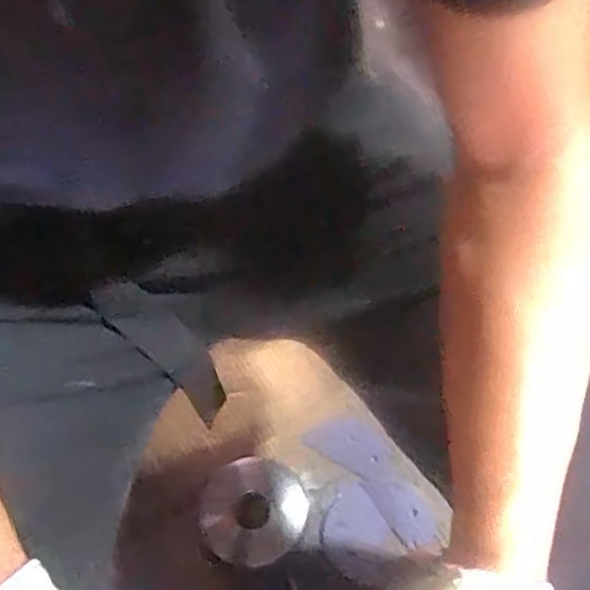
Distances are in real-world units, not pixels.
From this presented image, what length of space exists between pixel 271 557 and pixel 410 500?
19.1 cm

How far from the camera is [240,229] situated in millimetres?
473

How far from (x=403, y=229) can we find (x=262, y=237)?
0.312ft

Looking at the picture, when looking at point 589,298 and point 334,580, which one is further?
point 334,580

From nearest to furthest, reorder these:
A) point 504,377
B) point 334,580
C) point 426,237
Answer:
1. point 504,377
2. point 426,237
3. point 334,580

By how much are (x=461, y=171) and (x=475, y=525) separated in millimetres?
182

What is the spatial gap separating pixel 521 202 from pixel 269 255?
7.37 inches

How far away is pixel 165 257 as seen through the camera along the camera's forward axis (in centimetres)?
46.9

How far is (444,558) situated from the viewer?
330 millimetres

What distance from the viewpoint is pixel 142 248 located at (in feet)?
1.540

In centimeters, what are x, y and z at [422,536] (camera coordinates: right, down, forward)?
(16.1, 30.5, 84.2)

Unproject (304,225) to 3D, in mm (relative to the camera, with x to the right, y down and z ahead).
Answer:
(7, -47, 471)

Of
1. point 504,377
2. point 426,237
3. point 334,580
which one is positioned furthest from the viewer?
point 334,580

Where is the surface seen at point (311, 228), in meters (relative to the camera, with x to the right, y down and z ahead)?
(0.012, -0.045, 0.470)

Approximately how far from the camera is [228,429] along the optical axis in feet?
2.914

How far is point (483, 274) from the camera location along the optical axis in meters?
0.356

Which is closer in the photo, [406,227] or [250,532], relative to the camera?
[406,227]

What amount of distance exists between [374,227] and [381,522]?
0.527 m

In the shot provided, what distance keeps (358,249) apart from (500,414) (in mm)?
166

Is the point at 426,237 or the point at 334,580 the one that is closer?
the point at 426,237

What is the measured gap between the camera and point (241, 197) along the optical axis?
1.550 ft

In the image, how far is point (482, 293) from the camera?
0.355 metres

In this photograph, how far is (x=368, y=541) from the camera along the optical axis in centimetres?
85.2
